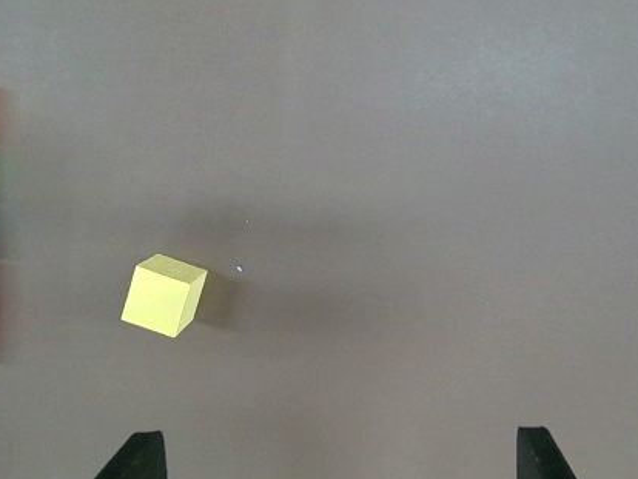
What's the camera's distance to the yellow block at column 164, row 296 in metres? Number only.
0.636
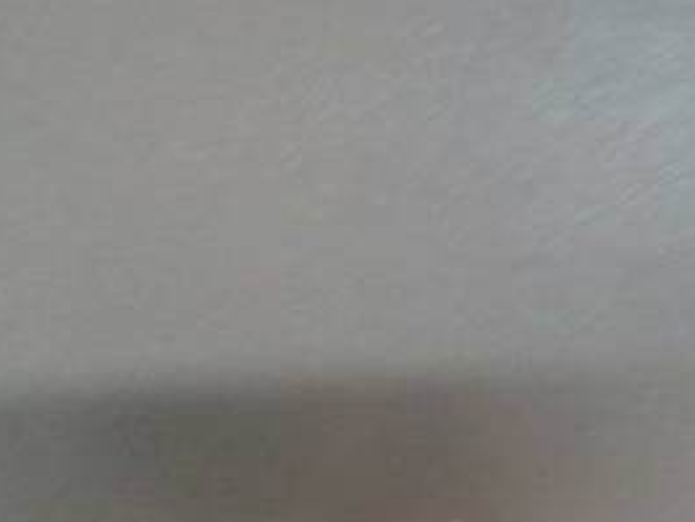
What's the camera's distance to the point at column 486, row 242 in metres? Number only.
0.188
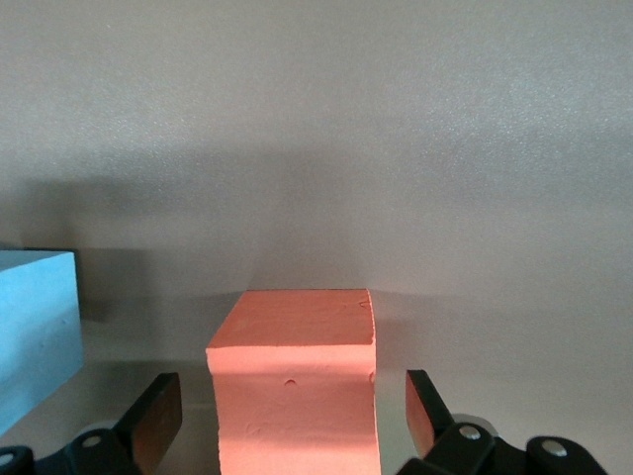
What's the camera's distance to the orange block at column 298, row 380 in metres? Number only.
0.133
